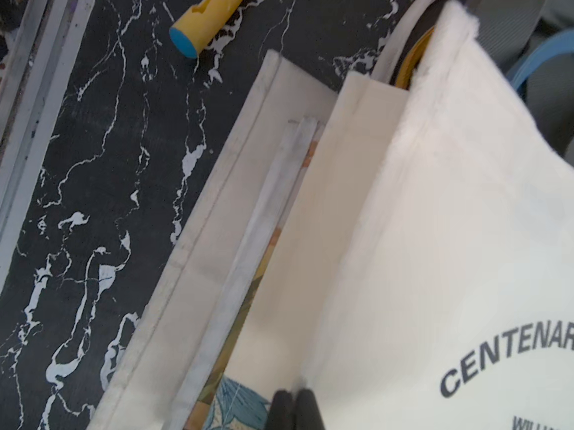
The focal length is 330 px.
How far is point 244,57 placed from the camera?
0.937 feet

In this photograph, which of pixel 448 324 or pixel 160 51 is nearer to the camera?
pixel 448 324

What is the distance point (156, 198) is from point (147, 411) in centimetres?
15.2

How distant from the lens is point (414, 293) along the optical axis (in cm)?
10.4

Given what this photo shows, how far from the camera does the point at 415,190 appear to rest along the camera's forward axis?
0.317 ft

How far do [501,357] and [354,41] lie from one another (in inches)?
10.14

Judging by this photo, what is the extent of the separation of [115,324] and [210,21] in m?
0.233

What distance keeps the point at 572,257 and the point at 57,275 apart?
1.064 ft

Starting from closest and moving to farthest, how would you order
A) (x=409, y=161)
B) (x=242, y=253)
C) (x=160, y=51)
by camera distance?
(x=409, y=161), (x=242, y=253), (x=160, y=51)

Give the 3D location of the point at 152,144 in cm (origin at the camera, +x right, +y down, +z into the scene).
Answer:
(-10.9, -5.3, 27.7)

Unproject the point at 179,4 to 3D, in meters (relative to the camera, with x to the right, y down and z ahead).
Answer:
(-0.089, -0.165, 0.285)

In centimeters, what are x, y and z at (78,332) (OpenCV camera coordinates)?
(-16.3, 8.6, 26.6)

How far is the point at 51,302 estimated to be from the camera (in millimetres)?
266

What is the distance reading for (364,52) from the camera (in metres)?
0.292

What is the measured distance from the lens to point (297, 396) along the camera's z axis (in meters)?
0.086

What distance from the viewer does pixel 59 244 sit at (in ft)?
0.882

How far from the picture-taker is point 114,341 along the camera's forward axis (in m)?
0.267

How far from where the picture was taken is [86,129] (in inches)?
10.83

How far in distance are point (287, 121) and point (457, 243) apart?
191mm

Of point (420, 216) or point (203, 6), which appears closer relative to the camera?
point (420, 216)

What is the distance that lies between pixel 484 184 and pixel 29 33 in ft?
1.267

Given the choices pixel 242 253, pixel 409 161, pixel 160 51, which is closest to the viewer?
pixel 409 161

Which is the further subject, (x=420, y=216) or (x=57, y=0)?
(x=57, y=0)
